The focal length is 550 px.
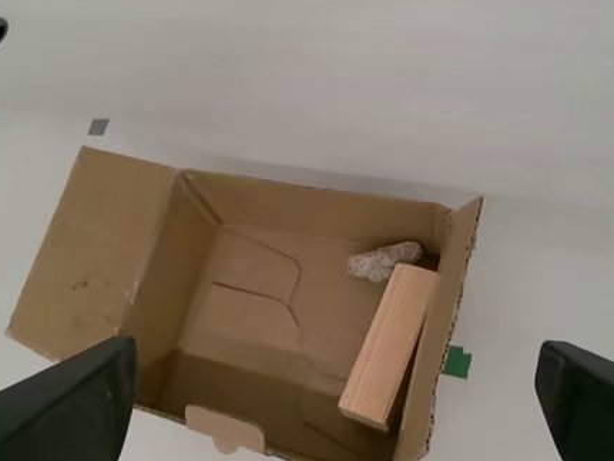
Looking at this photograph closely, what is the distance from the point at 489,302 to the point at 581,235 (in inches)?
3.95

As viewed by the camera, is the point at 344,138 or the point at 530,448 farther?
the point at 344,138

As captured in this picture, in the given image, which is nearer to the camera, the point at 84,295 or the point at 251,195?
the point at 84,295

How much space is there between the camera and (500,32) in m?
0.594

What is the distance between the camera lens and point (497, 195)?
0.520 meters

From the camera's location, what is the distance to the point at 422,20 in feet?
2.047

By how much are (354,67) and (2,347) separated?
1.616 ft

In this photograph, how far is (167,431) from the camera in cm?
50.2

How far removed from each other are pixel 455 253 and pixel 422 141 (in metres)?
0.235

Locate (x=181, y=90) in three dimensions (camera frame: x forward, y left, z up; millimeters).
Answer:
(668, 150, 167)

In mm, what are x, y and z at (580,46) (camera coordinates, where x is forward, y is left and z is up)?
(565, -273, 183)

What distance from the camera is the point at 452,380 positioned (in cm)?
46.3

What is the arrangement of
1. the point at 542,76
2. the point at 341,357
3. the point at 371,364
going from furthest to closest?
the point at 542,76
the point at 341,357
the point at 371,364

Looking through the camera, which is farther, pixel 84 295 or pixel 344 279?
pixel 344 279

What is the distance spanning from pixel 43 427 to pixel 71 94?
725 mm

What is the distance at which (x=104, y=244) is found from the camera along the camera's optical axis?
0.431 meters

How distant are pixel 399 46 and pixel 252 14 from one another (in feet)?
0.633

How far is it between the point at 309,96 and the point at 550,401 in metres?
0.549

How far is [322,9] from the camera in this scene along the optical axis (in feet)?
2.186

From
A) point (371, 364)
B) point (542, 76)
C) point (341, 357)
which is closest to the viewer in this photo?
point (371, 364)

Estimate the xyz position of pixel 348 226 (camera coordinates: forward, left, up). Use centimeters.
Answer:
(49.8, -3.7, 0.2)

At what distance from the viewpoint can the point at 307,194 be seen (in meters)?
0.466

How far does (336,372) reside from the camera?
47.7 centimetres
